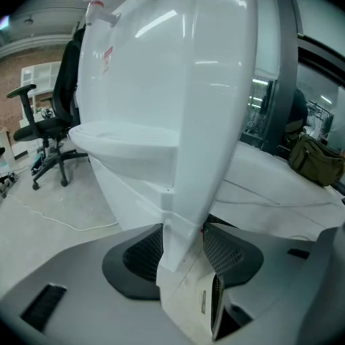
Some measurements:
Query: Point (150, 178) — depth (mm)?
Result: 97 mm.
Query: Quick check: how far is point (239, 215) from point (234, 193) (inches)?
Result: 4 in.
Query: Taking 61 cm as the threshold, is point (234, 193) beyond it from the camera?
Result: No.
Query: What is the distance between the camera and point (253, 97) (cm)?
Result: 39 cm.
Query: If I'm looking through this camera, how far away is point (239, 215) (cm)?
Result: 34 cm.
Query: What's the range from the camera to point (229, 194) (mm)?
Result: 342 mm.
